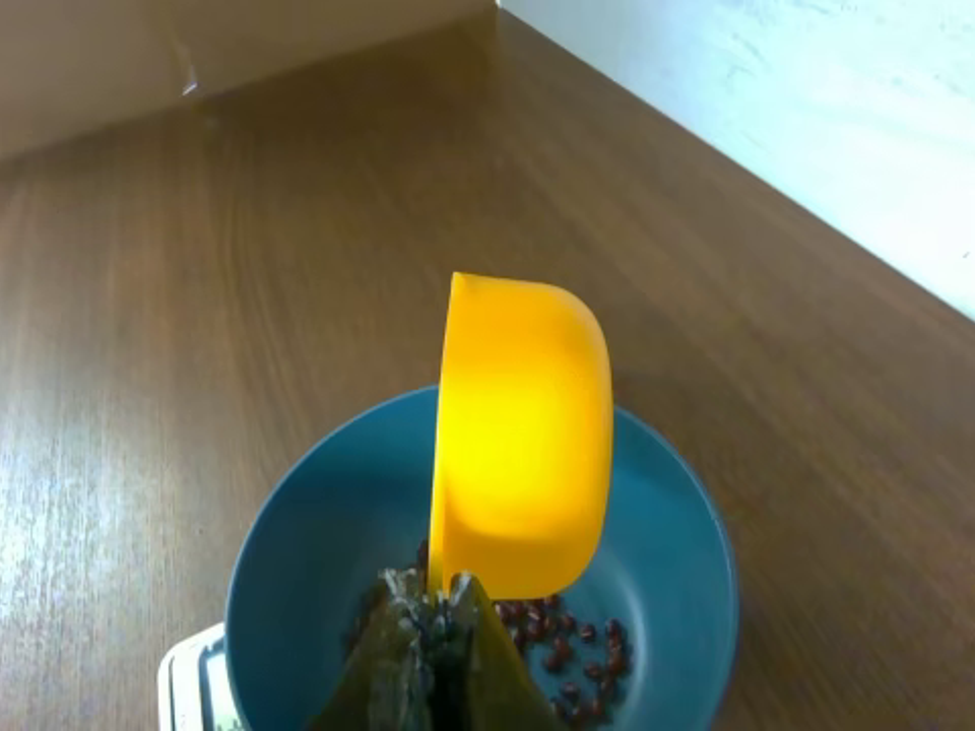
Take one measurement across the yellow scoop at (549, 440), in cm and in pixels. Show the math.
Physical span ≈ 3.1 cm
Endpoints: (438, 433), (610, 445)
Span in the image = √((610 − 438)² + (445 − 433)²) = 172 px
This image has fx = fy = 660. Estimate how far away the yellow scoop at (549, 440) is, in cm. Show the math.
Depth = focal length × physical span ÷ span in the image = 660 × 3.1 ÷ 172 = 11.9 cm
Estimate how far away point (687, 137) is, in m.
0.583
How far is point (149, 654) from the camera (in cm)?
32.7
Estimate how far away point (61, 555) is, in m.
0.378
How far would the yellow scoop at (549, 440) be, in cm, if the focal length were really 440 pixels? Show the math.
Depth = focal length × physical span ÷ span in the image = 440 × 3.1 ÷ 172 = 7.9 cm
